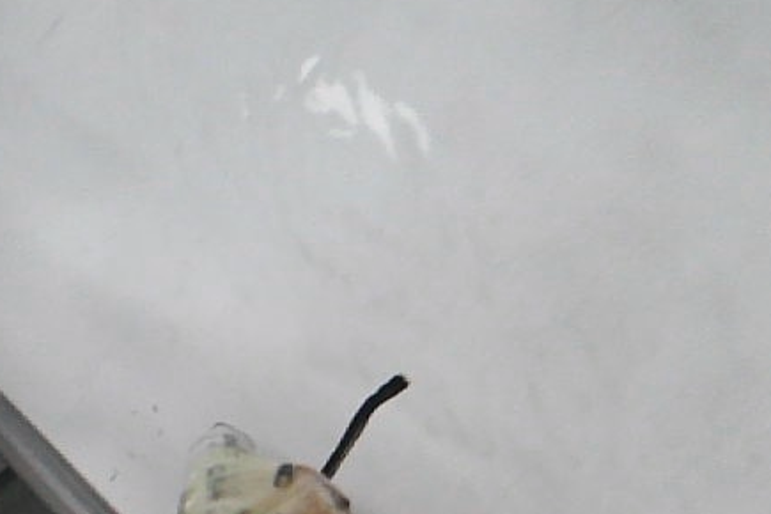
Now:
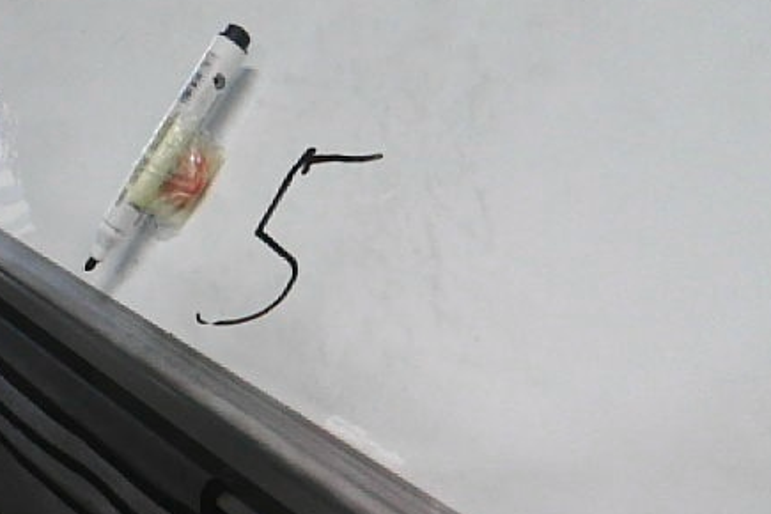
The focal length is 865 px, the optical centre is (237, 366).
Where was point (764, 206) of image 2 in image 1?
out of view
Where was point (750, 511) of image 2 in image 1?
out of view
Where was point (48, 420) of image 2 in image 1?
hidden
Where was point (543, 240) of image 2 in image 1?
out of view
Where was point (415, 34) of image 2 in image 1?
[605, 217]
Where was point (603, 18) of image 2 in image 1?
out of view
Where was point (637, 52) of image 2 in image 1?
out of view
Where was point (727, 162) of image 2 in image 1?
out of view
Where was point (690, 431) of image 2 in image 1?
out of view
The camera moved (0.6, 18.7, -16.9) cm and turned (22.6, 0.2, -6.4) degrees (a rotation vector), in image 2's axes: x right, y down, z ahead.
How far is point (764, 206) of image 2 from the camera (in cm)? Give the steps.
Same point in image 1: out of view, so can't triangulate
Depth ≈ 25.6 cm
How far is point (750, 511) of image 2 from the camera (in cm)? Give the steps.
Same point in image 1: out of view, so can't triangulate
Depth ≈ 23.8 cm
